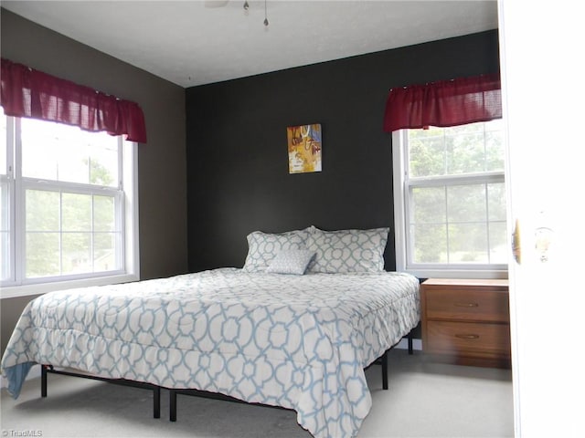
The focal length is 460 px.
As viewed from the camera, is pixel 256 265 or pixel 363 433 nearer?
pixel 363 433

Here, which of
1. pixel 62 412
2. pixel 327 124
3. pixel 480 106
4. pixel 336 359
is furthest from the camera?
pixel 327 124

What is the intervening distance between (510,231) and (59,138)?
4.00 meters

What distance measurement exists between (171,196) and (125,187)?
2.02ft

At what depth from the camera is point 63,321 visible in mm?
2727

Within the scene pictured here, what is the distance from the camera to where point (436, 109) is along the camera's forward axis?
400 centimetres

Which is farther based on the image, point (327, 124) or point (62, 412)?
point (327, 124)

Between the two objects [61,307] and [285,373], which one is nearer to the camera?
[285,373]

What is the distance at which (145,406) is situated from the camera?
275 cm

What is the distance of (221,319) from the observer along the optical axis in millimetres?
2279

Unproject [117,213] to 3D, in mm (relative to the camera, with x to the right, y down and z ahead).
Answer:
(-1666, -48, 4406)

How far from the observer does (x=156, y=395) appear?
8.29ft

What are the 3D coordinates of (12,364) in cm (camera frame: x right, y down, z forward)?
(-168, 87, 277)

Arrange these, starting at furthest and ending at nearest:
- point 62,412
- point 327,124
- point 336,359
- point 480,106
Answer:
point 327,124, point 480,106, point 62,412, point 336,359

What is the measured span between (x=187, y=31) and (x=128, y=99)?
1.01 m

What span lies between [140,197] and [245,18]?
1989 millimetres

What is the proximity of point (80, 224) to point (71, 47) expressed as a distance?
1493 millimetres

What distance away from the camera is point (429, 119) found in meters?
4.01

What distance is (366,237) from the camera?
13.3ft

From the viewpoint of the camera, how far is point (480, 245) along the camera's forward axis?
3.98m

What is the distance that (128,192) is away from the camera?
4453 millimetres

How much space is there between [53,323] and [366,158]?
9.57 feet

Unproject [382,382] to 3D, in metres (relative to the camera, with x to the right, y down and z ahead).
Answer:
(0.60, 1.09, 3.07)
